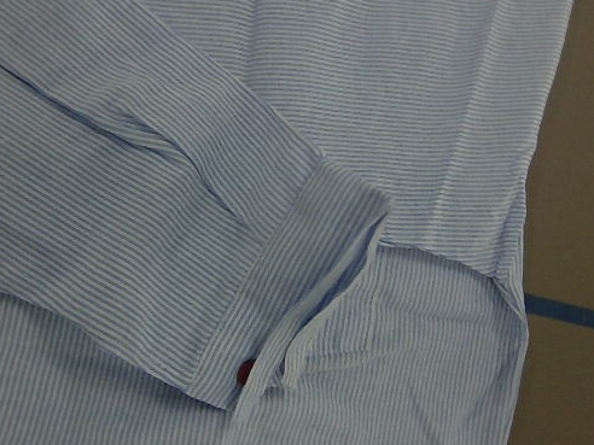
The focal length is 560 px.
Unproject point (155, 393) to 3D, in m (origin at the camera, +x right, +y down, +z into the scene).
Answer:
(-0.062, 0.075, 0.245)

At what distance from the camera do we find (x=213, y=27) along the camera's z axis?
0.274m

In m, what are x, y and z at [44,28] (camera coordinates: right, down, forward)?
(-0.115, -0.088, 0.253)

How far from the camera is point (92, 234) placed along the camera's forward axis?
245mm

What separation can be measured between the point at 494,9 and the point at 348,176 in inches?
5.17

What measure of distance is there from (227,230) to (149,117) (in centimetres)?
6.4

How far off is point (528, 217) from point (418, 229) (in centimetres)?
6.4

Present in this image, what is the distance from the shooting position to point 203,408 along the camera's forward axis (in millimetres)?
249

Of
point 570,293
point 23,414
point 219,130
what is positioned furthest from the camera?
point 570,293

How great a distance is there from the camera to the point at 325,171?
0.915 feet

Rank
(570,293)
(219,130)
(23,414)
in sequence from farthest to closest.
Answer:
(570,293) > (219,130) > (23,414)

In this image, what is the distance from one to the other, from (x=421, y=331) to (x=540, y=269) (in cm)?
7.6

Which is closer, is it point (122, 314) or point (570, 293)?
point (122, 314)

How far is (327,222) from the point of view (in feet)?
0.904

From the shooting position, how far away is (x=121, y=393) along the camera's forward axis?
0.242 meters

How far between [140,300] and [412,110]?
0.166m

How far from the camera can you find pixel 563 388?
29.6 centimetres

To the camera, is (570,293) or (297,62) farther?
(570,293)

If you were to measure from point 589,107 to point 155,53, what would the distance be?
0.240 metres

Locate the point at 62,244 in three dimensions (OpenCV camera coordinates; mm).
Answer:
(-102, 9, 241)

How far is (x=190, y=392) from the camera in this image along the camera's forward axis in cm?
24.7

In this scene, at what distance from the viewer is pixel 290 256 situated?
0.268 m

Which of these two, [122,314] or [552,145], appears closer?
[122,314]
